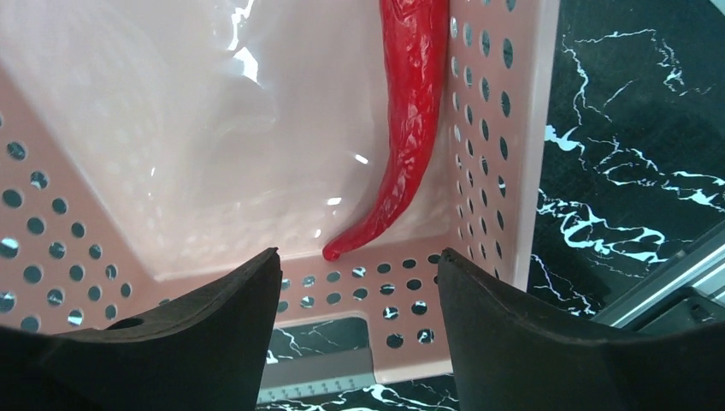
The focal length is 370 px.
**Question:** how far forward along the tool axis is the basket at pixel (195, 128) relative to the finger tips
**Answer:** Close to 6.7 cm.

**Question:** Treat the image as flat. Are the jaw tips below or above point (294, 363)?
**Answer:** In the image, the jaw tips are above point (294, 363).

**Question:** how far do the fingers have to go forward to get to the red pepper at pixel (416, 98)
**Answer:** 4.9 cm.

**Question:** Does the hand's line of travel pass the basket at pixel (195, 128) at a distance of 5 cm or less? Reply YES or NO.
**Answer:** NO

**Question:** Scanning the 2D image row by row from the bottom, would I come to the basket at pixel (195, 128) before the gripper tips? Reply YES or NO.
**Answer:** NO.

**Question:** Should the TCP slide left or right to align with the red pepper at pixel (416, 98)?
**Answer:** That's right.

